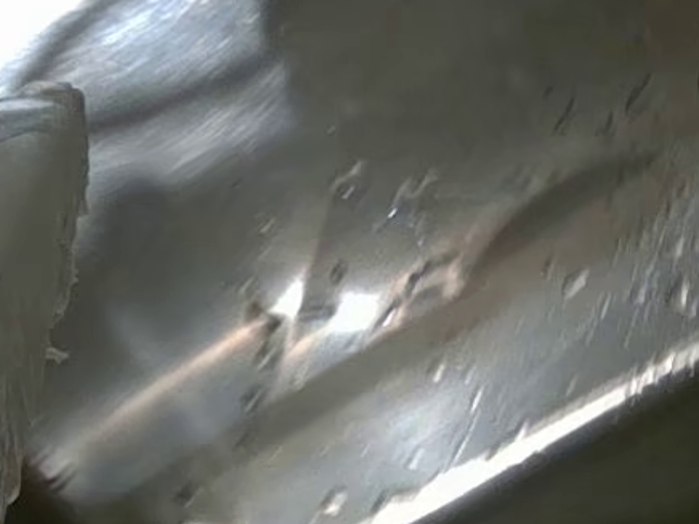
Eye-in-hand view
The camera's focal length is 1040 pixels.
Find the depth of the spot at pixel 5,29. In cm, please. Estimated at 31.4 cm.
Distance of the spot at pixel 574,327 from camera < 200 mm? nope
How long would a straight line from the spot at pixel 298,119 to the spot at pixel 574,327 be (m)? My estimate is 0.126 m.
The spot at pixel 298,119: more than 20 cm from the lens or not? yep
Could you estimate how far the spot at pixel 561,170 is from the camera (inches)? 13.9 in or so.
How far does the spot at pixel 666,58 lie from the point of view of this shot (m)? It's roughly 0.343 m from the lens.
